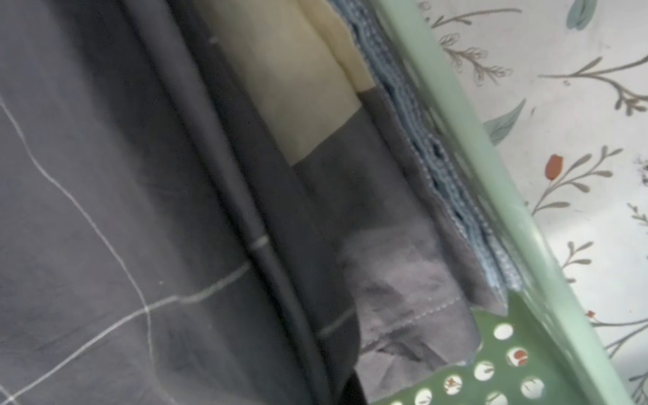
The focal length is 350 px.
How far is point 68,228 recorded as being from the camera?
0.329 ft

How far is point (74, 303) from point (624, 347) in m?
0.25

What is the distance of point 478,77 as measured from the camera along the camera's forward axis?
6.36 inches

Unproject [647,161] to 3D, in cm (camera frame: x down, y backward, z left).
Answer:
(-1.8, -16.2, -15.1)

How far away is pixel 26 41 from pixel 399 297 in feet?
0.39

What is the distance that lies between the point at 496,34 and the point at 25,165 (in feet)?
0.59

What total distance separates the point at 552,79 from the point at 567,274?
0.09 metres

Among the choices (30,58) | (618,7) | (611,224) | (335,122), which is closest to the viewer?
(30,58)

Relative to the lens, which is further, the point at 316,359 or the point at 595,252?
the point at 595,252

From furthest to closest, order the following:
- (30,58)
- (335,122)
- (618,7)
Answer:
1. (618,7)
2. (335,122)
3. (30,58)

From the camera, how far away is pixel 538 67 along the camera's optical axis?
15.7 cm

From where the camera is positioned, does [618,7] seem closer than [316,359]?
No

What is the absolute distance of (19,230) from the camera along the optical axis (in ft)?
0.34

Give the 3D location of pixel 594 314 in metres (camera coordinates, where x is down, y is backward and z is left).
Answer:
(0.054, -0.186, -0.142)

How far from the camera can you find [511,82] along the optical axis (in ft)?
0.53

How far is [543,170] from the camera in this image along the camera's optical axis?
0.555 ft

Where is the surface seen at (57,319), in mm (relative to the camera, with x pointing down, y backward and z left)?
(34, -115, 84)

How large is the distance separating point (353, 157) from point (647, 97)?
146 mm

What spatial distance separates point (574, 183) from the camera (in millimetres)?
169

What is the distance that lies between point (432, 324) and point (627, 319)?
13.7cm

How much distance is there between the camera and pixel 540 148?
16.7 centimetres

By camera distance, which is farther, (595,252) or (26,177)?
(595,252)

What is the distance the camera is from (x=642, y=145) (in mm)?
160
